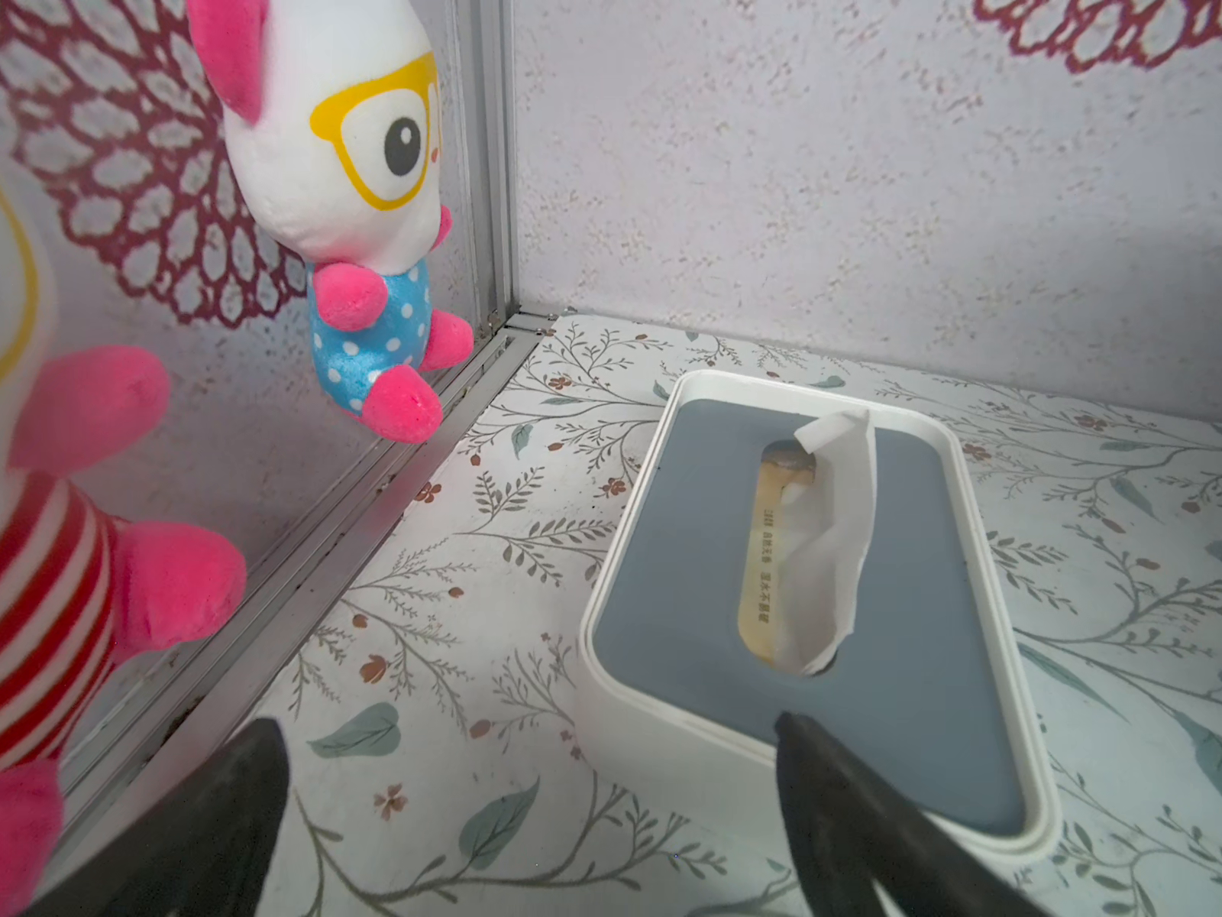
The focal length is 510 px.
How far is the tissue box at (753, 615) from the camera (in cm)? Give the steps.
Real size: about 12.7 cm
Edges: (586, 611), (1008, 622)
Size in pixels = sqrt((1008 - 586)^2 + (622 - 611)^2) = 422 px
Distance from the camera = focal length * real size / size in pixels = 510 * 12.7 / 422 = 15.3 cm
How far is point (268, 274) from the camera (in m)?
0.25
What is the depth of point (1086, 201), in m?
0.32
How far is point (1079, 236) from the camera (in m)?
0.33
